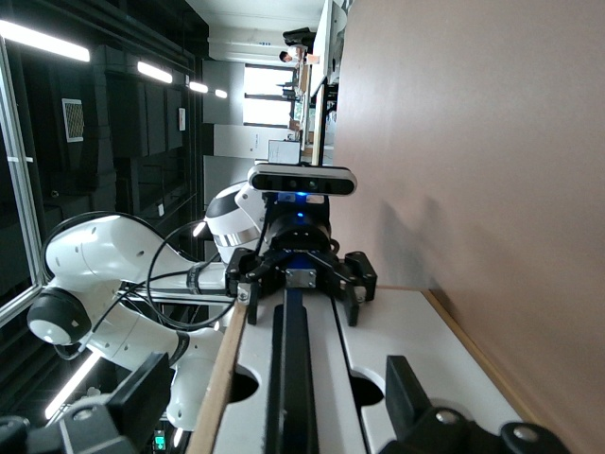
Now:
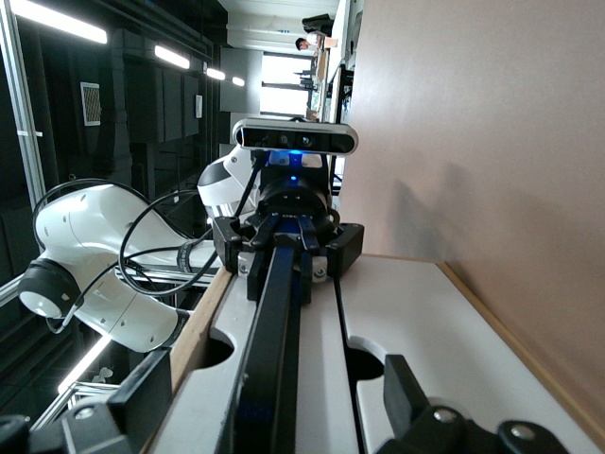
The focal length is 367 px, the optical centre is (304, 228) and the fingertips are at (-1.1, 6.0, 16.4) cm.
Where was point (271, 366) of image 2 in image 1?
[301, 402]
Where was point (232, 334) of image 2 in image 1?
[255, 369]
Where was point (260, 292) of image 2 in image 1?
[279, 330]
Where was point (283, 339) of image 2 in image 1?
[306, 376]
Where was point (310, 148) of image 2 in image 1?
[315, 190]
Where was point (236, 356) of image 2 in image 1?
[263, 389]
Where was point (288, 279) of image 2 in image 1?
[301, 315]
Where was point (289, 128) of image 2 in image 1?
[298, 174]
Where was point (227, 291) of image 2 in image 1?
[244, 329]
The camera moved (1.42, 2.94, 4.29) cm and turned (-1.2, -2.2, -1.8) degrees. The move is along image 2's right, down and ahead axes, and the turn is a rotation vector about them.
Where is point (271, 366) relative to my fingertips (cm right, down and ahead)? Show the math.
Same point in image 1: (301, 402)
Lens distortion: small
With the camera's turn undone = (301, 402) rotated by (1.2, 2.2, 1.8) degrees = (310, 393)
Parallax in x = 310 − 271 = 39 px
Pixels from centre = 310 − 304 = 6 px
Depth = (focal length × move right − pixels from centre × move ahead) ÷ parallax = (367 × 1.42 − 6 × 4.29) ÷ 39 = (521.14 − 25.74) ÷ 39 = 495.4 ÷ 39 = 12.7 cm
Right of the camera = (x − centre x) × depth ÷ focal length = (271 − 304) × 12.7 ÷ 367 = -1.1 cm
Down from the camera = (y − centre y) × depth ÷ focal length = (366 − 228) × 12.7 ÷ 367 = 4.8 cm
Offset = (right, down, depth) − fingertips = (-1.1, 4.8, 12.7) − (-1.1, 6.0, 16.4) = (0.0, -1.2, -3.7) cm
Would closing now pinch that exact spot? maybe
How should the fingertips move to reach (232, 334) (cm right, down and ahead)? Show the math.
Same point in image 1: (255, 369)
Lens distortion: small
With the camera's turn undone = (255, 369) rotated by (1.2, 2.2, 1.8) degrees = (265, 358)
Parallax in x = 265 − 232 = 33 px
Pixels from centre = 265 − 304 = -39 px
Depth = (focal length × move right − pixels from centre × move ahead) ÷ parallax = (367 × 1.42 − (-39) × 4.29) ÷ 33 = (521.14 − (-167.31)) ÷ 33 = 688.45 ÷ 33 = 20.9 cm
Right of the camera = (x − centre x) × depth ÷ focal length = (232 − 304) × 20.9 ÷ 367 = -4.1 cm
Down from the camera = (y − centre y) × depth ÷ focal length = (334 − 228) × 20.9 ÷ 367 = 6.0 cm
Offset = (right, down, depth) − fingertips = (-4.1, 6.0, 20.9) − (-1.1, 6.0, 16.4) = (-3.0, 0.0, 4.5) cm
Would closing now pinch that exact spot? no
